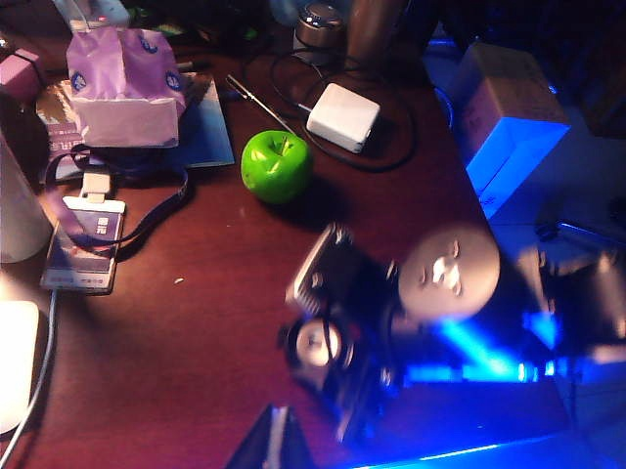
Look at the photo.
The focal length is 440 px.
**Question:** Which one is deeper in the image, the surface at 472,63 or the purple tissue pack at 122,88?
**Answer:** surface at 472,63

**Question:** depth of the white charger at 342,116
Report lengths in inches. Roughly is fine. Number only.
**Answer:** 23

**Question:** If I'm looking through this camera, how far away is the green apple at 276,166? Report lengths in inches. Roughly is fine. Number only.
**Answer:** 18

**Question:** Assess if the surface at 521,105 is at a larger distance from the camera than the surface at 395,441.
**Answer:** Yes.

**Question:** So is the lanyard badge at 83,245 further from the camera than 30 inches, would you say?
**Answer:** No.

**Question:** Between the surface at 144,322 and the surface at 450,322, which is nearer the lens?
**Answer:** surface at 450,322

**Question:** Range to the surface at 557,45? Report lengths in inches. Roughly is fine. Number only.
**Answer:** 79

